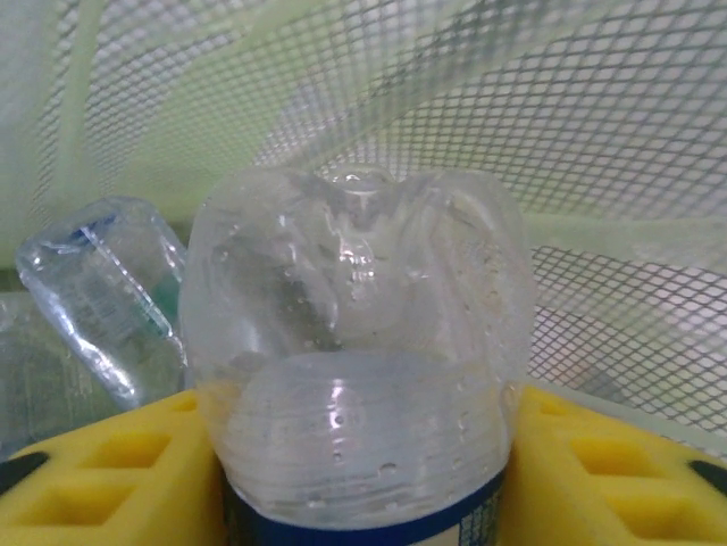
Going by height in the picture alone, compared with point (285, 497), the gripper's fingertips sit higher.
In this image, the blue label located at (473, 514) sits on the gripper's right.
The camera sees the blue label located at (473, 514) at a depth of 6.2 centimeters.
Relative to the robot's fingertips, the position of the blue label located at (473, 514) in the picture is lower.
